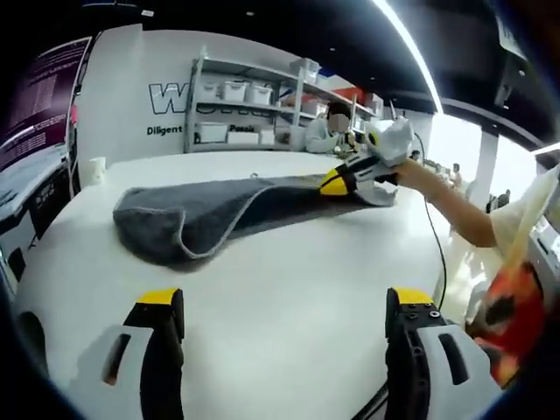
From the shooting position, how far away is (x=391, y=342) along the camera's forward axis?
0.203 ft

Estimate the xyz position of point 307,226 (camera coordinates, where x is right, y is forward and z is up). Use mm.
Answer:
(40, 303, -28)

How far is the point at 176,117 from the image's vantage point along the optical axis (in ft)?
6.731

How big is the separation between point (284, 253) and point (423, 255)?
0.237m

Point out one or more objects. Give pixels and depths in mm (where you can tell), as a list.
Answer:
- white cup (91, 168)
- white table (289, 263): 212 mm
- grey towel (197, 215): 260 mm
- cable (443, 260)

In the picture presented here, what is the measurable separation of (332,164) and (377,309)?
1.025 metres

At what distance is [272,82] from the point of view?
2.662 meters

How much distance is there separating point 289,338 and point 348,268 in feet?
0.398

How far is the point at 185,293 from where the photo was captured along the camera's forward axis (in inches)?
5.74

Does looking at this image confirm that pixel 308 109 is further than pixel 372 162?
Yes

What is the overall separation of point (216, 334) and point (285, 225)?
20.4cm

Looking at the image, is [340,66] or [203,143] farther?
[340,66]

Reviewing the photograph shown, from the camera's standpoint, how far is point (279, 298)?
161mm

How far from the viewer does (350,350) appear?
0.110 meters

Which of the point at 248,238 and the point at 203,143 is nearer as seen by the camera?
the point at 248,238

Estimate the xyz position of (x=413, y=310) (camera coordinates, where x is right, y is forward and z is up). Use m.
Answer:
(0.068, 0.068, -0.053)

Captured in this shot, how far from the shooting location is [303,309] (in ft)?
0.497

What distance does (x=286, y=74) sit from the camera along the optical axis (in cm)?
216.1
